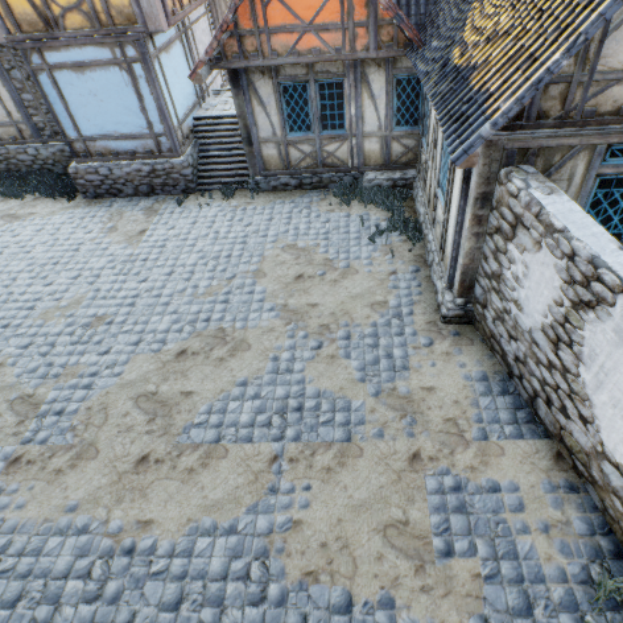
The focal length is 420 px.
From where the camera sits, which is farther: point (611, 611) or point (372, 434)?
point (372, 434)

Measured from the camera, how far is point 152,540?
5795mm

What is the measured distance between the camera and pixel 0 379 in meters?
8.02

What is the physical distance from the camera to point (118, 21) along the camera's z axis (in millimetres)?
9390

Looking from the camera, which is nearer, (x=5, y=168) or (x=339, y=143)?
(x=339, y=143)

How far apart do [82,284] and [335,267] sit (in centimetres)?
568

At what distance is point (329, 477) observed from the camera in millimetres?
6064

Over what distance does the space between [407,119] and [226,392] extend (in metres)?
7.79

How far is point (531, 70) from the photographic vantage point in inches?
175

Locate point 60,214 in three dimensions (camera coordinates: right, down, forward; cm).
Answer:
(-698, -275, 1203)

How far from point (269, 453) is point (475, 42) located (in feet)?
22.5

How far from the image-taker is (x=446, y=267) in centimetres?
782

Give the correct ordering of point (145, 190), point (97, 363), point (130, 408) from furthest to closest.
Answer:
point (145, 190) → point (97, 363) → point (130, 408)

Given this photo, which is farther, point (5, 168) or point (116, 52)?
point (5, 168)

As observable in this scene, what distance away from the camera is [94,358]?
812cm

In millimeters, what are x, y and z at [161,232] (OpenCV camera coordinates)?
(-3781, -2035, 10850)

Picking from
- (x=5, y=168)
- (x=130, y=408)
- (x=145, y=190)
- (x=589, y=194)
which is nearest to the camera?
(x=589, y=194)

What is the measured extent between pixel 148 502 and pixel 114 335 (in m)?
3.55

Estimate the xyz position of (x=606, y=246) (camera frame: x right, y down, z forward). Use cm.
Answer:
(321, -72, 439)

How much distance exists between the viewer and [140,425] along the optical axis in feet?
23.0

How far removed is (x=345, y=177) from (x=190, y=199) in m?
4.37

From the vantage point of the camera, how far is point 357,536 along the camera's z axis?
18.1ft

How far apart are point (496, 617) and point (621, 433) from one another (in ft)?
8.03
